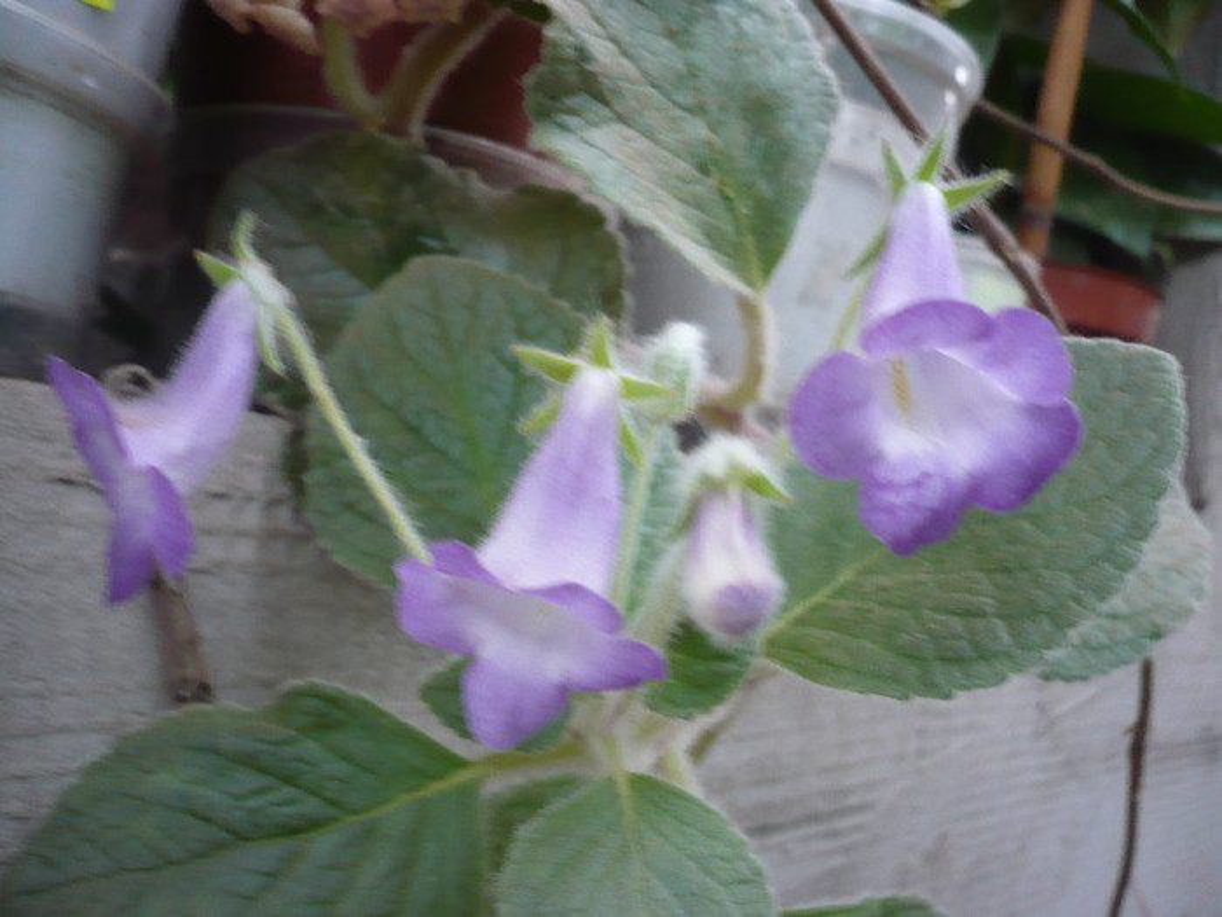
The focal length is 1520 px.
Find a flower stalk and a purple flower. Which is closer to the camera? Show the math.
Flower stalk: at (350, 435), depth ~ 20.9 cm
Purple flower: at (538, 582), depth ~ 17.7 cm
Compare the depths: 17.7 < 20.9
Closer: purple flower
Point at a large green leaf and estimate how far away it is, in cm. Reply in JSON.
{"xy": [988, 554], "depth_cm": 22.3}
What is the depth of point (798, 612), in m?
0.233
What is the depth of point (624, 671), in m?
0.176
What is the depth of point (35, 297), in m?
0.236
